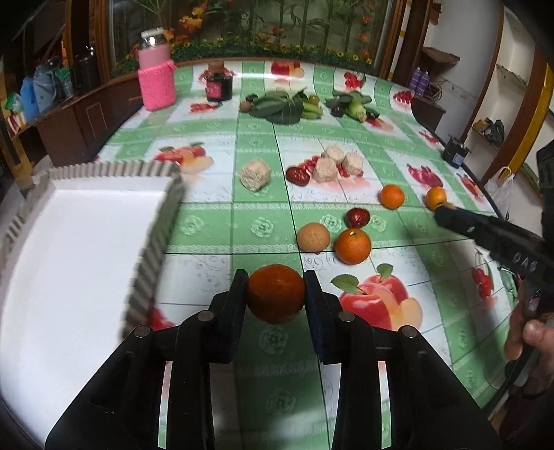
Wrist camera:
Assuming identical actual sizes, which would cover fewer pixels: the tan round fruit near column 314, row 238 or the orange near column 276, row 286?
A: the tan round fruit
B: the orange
A: the tan round fruit
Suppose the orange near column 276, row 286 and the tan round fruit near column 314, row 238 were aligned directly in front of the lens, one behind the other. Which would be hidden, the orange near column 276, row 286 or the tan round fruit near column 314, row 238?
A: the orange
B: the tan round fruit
B: the tan round fruit
